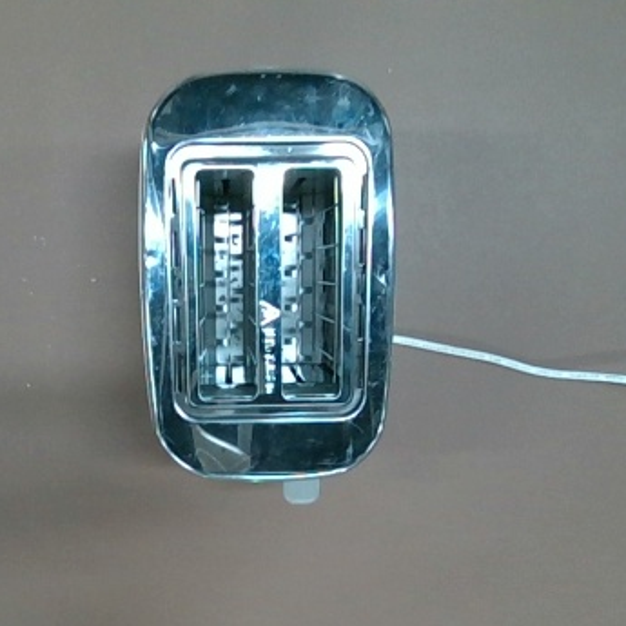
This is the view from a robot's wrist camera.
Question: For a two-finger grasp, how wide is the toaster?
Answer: 154 mm

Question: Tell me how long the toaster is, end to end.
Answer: 245 mm

